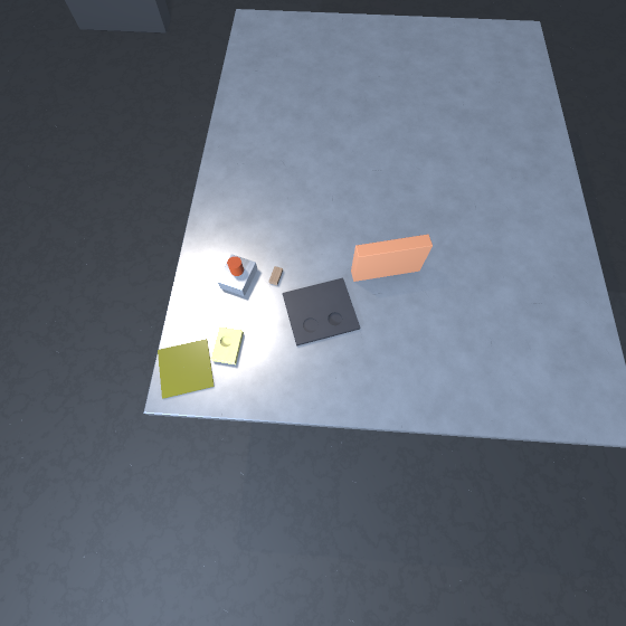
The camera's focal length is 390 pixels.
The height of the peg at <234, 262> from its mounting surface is 3 centimetres.
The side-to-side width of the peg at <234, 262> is 3 centimetres.
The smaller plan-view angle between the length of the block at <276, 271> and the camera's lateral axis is 73 degrees.
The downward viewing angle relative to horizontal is 67 degrees.
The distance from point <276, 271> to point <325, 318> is 16 centimetres.
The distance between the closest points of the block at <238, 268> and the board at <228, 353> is 8 centimetres.
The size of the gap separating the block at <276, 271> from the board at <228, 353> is 13 centimetres.
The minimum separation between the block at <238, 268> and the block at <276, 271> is 4 centimetres.
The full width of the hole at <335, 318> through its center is 3 centimetres.
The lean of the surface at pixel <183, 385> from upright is 90 degrees.
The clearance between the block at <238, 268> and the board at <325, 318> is 8 centimetres.
